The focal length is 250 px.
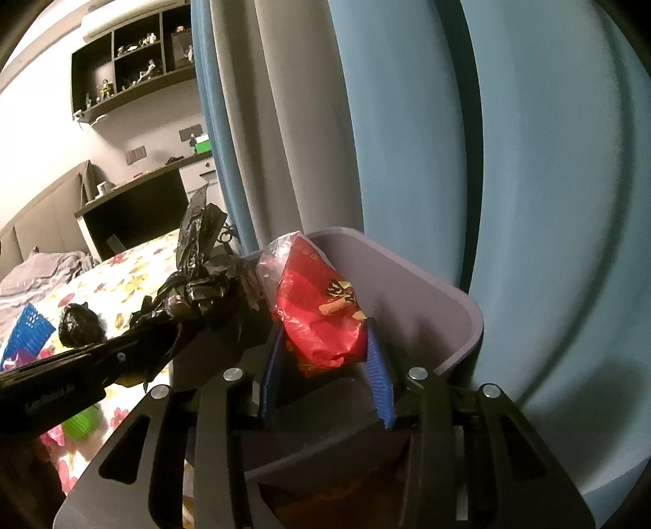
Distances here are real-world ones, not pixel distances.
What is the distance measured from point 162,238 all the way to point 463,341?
64.4 cm

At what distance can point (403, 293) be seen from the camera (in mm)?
246

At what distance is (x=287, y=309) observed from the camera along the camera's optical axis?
11.6cm

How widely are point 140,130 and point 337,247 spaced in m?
1.893

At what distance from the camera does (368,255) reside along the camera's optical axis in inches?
11.11

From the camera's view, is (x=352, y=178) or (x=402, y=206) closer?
(x=402, y=206)

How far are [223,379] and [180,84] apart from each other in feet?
6.744

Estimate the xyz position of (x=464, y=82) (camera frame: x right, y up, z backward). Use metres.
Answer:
(0.098, 0.129, -0.120)

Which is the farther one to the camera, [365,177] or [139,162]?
[139,162]

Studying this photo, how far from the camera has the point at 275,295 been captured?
5.37 inches

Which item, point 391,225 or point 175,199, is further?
point 175,199

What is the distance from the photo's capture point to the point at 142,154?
1.345 m

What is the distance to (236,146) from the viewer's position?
367 millimetres

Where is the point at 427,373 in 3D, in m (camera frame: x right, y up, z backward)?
(0.035, -0.036, -0.076)

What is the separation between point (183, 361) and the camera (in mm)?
174

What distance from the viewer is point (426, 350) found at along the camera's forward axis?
0.756 feet

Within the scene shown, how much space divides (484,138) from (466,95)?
0.038 m

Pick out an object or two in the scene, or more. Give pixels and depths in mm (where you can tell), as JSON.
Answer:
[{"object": "blue basket", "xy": [27, 330]}, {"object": "red bag", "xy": [321, 318], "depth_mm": 113}]
